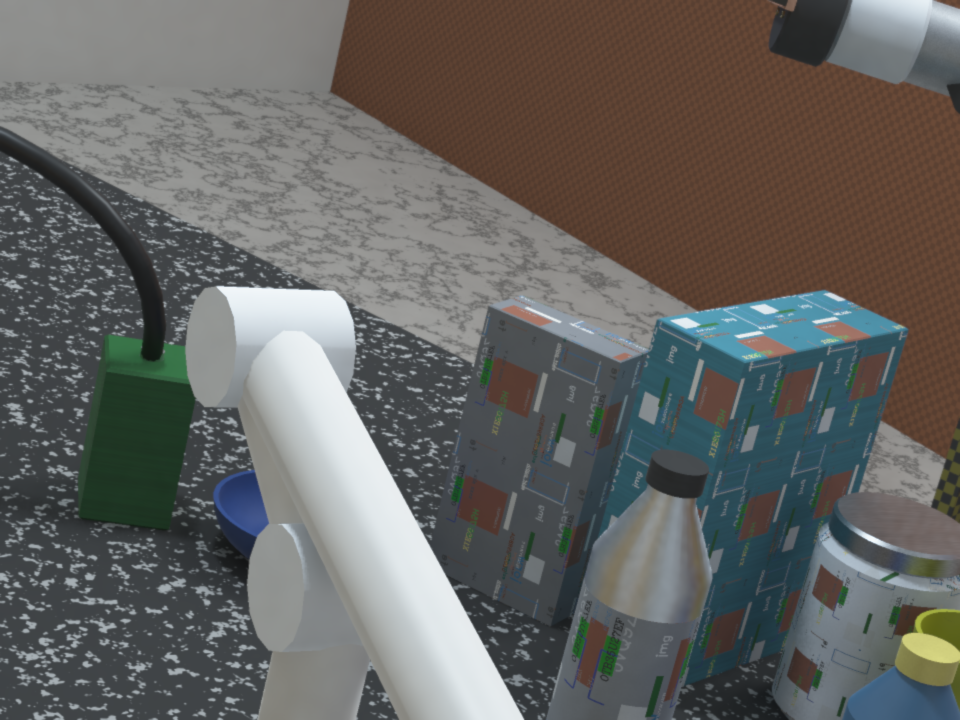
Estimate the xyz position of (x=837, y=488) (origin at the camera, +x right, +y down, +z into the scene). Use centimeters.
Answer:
(21.4, 7.7, 147.6)

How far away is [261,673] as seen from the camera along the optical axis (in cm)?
133.2

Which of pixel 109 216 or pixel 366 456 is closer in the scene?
pixel 366 456

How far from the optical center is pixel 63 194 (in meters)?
2.01

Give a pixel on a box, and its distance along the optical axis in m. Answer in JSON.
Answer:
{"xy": [762, 446], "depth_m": 1.387}

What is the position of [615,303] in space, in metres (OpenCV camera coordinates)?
(0.255, -0.106, 4.636)

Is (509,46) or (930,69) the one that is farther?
(509,46)

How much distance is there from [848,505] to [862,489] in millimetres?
2652

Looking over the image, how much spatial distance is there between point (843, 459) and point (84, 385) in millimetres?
516

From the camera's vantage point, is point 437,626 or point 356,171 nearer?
point 437,626

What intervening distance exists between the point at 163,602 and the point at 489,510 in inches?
8.26

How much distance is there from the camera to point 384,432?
169.1 centimetres

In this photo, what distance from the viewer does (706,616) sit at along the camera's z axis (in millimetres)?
1418

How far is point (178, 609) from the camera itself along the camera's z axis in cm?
137.9

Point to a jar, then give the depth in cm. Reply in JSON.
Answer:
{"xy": [864, 599], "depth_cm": 137.2}

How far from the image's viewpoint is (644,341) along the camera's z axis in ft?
14.66

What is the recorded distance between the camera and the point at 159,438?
144.4cm

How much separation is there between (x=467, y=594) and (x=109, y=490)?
0.730ft

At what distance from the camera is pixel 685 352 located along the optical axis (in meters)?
1.36
